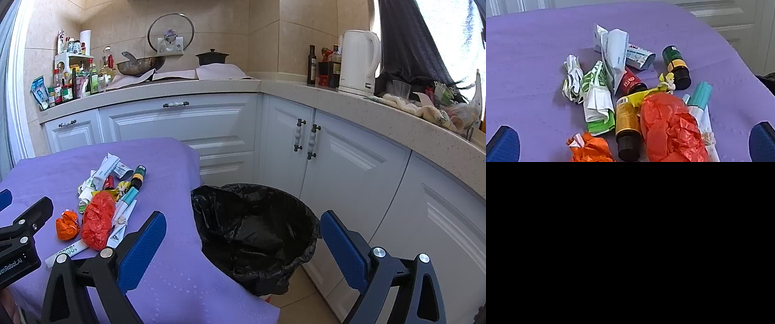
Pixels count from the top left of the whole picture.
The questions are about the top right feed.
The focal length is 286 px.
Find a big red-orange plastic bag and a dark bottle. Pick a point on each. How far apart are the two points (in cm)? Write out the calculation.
Big red-orange plastic bag: pixel (676, 151), depth ≈ 19.5 cm
Dark bottle: pixel (676, 66), depth ≈ 33.7 cm
Gap in the image plane ≈ 5.8 cm
Depth gap = 33.7 - 19.5 = 14.2 cm
Distance = sqrt(gap in the image plane^2 + depth gap^2) = sqrt(5.8^2 + 14.2^2) = 15.3 cm
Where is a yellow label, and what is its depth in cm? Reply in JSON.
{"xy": [627, 126], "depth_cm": 24.8}
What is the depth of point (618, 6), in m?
0.581
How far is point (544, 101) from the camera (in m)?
0.318
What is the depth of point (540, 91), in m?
0.337
